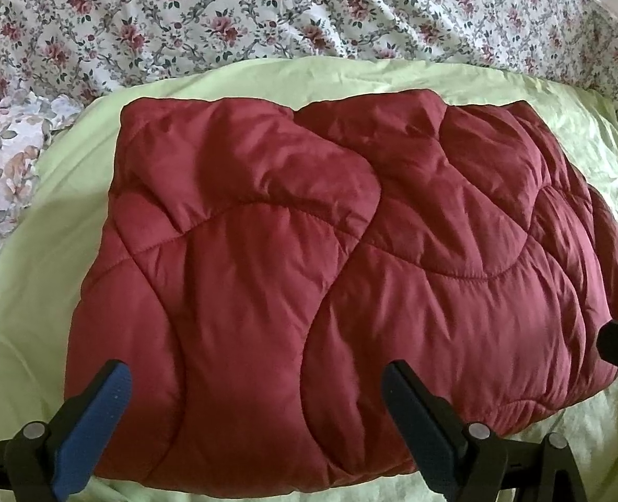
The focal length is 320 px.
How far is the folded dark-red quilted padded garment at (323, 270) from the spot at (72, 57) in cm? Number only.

53.4

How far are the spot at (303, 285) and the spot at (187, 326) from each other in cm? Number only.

6.2

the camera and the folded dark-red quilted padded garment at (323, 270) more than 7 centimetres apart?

yes

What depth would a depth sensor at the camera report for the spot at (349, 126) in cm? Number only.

24.8

